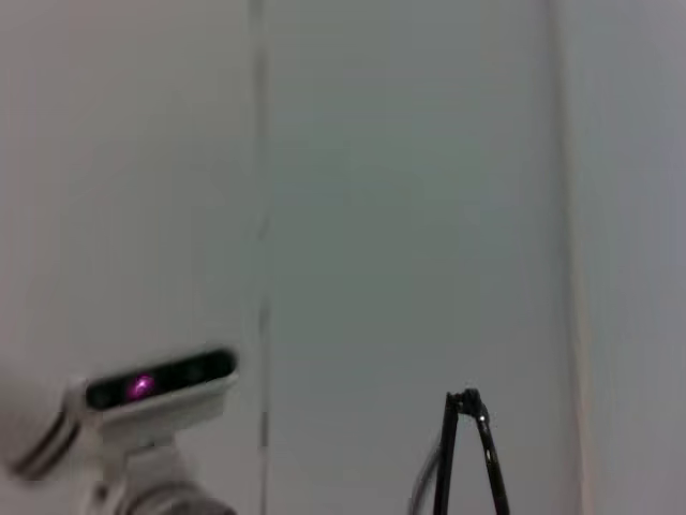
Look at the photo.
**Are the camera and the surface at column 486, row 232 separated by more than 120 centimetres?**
No

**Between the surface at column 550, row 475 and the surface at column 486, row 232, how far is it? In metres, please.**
0.300

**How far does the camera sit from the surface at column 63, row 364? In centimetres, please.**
69.2

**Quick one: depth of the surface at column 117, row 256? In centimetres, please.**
71.3

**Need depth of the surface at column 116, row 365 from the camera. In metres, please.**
0.698

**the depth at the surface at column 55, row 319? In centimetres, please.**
69.8

